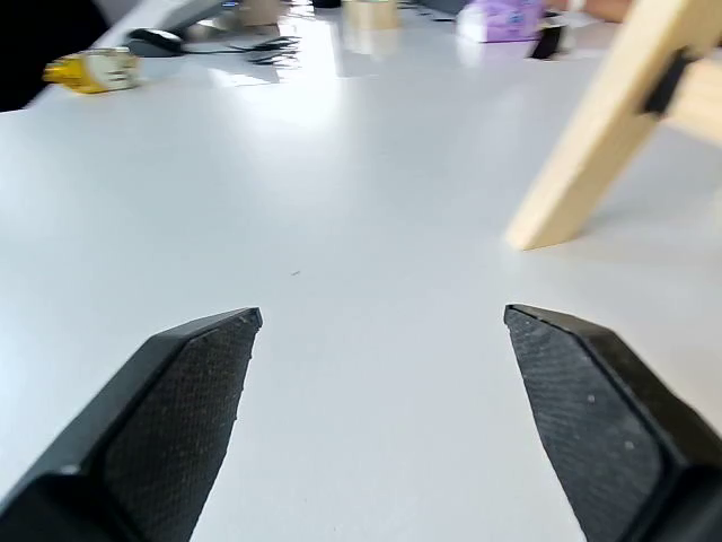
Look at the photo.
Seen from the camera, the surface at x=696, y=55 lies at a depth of 15 centimetres.
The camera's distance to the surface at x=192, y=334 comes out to 7 centimetres.
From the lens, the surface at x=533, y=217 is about 23 centimetres away.
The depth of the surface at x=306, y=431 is 15 centimetres.
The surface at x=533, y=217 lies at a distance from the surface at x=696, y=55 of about 11 centimetres.
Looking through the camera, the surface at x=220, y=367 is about 8 centimetres away.
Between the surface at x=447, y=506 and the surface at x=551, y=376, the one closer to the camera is the surface at x=551, y=376.
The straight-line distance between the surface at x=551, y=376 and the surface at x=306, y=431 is 11 centimetres.
